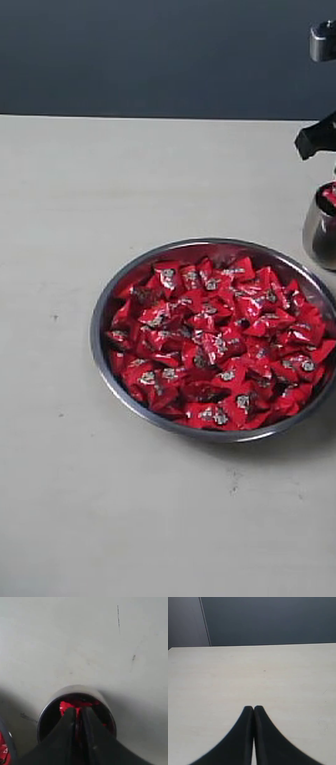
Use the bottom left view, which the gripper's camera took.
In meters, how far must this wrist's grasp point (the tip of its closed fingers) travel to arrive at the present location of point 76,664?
0.109

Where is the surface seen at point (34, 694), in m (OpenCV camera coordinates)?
(-0.063, 0.017, 0.220)

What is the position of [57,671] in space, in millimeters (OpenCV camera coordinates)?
(-34, -12, 219)

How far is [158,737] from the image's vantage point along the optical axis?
0.223 m

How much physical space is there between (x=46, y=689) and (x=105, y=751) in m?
0.161

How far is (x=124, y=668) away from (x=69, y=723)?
145 mm

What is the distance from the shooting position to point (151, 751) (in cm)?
22.3

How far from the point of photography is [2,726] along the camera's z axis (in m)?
0.183

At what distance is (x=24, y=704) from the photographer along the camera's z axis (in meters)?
0.220

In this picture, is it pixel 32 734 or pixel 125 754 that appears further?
pixel 32 734

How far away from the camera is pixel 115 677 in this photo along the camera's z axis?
0.722ft

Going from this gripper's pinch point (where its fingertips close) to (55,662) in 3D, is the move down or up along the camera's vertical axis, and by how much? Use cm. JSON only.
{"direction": "up", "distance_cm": 5.0}

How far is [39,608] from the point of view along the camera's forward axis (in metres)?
0.216

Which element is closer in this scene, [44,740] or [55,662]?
[44,740]

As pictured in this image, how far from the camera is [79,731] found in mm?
114

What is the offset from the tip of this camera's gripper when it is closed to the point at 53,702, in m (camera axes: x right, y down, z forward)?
(-0.023, -0.009, 0.022)

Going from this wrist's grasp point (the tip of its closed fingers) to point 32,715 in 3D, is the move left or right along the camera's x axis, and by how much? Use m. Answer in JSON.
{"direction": "left", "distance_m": 0.062}

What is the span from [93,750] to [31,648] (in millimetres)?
178

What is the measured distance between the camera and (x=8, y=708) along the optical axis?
22.0 centimetres

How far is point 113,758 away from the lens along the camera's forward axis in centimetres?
6.3

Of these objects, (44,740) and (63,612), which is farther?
(63,612)

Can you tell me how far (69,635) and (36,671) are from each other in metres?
0.062

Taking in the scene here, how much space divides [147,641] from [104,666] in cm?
6.3

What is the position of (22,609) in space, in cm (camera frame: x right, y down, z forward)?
(-7.8, -9.1, 21.6)

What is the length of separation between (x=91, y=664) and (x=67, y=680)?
3.7 centimetres
